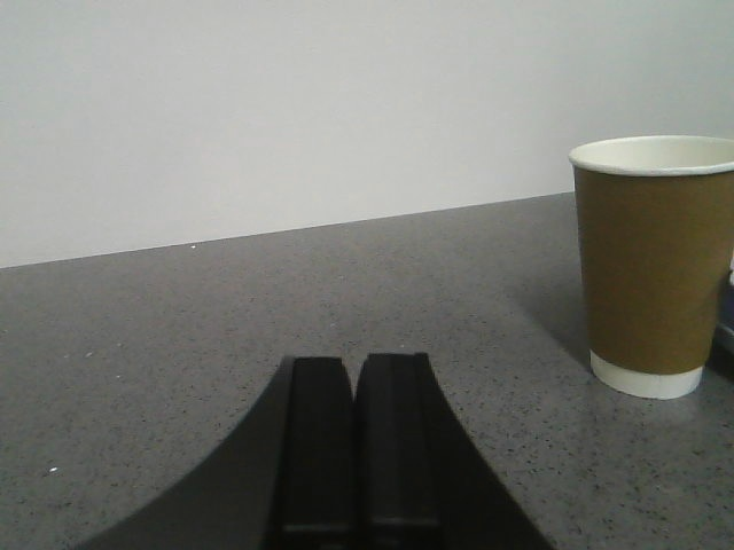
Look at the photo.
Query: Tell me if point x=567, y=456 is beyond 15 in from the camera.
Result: no
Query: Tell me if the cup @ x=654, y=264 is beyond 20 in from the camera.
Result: no
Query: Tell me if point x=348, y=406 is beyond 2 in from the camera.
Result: yes
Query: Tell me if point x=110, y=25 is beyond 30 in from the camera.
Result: no
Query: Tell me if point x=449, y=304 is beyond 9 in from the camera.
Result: yes
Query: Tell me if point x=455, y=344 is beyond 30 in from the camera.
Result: no
